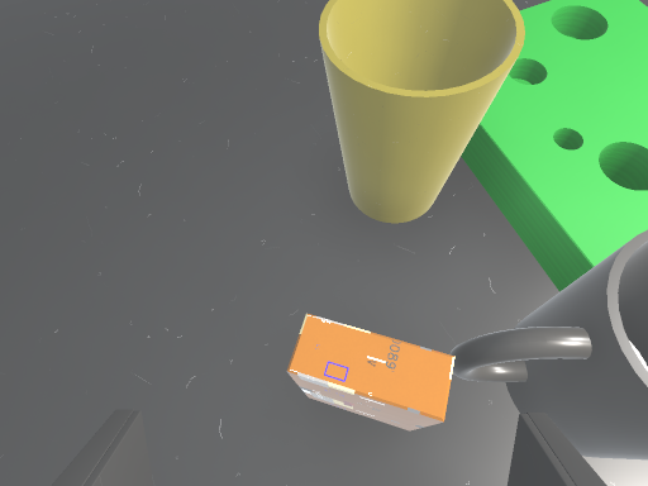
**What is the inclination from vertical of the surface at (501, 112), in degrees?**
90°.

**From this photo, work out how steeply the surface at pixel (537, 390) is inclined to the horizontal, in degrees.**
90°.

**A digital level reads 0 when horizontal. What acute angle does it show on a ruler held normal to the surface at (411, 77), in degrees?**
6°.

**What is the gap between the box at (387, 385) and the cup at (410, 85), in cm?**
7.7 cm.

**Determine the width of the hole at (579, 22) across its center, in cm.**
3.4 cm.

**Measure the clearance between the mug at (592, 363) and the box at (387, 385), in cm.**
0.6 cm.

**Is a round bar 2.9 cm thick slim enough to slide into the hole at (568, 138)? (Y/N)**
N.

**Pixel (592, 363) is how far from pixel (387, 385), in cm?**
6.4 cm.

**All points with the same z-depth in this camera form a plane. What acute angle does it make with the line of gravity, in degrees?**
63°.

